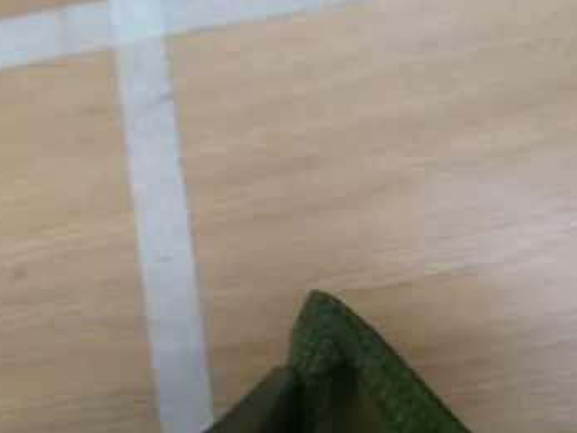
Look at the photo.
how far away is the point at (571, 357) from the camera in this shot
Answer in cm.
About 13.0cm.
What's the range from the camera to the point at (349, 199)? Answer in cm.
About 14.3cm.
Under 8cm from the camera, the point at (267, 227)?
No.
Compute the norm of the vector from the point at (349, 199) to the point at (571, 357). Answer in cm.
About 5.9cm.
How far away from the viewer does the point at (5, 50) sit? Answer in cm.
About 16.0cm.
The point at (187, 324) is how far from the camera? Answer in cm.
About 14.5cm.
